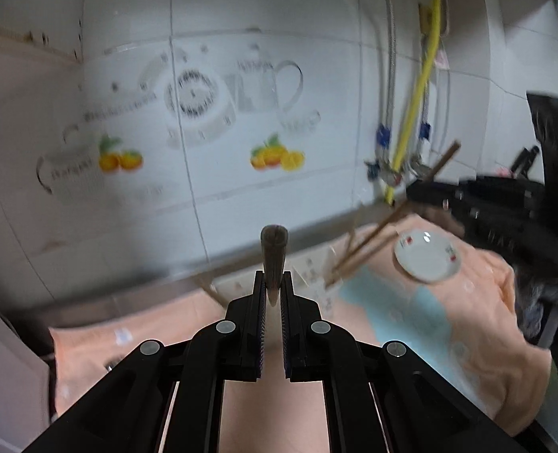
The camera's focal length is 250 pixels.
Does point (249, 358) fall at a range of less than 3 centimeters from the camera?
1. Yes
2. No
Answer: 2
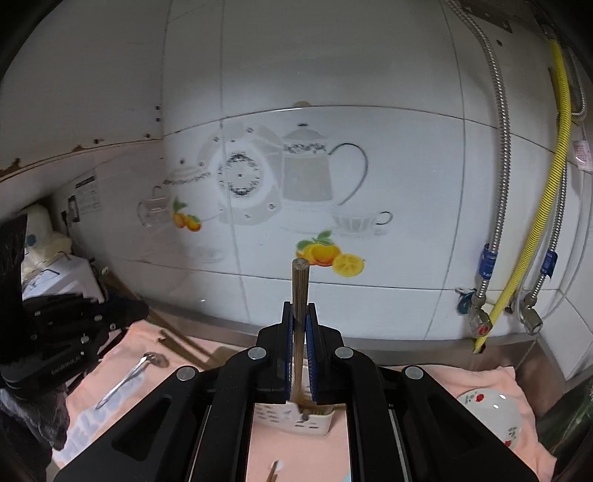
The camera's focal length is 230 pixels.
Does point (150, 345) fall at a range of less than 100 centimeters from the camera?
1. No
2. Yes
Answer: 2
